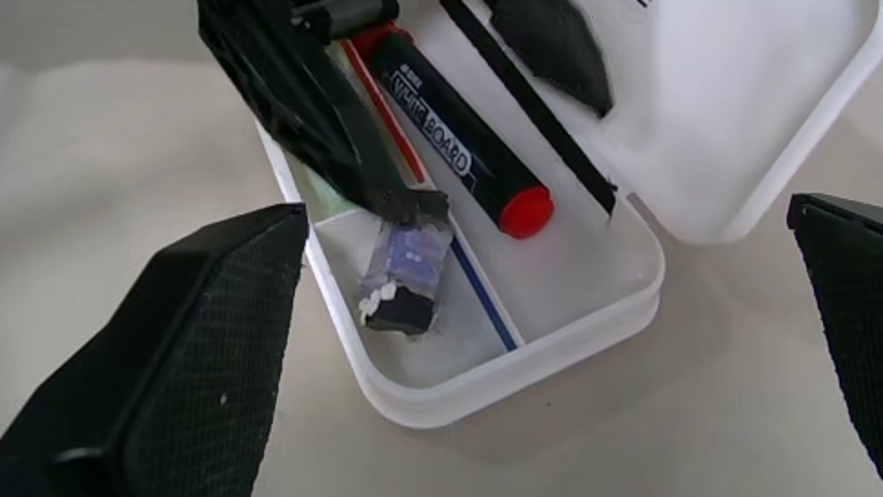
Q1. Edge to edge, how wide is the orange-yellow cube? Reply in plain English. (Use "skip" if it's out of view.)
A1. skip

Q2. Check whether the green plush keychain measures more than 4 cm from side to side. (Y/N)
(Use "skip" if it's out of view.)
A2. skip

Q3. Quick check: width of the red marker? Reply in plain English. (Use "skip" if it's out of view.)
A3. About 1.7 cm.

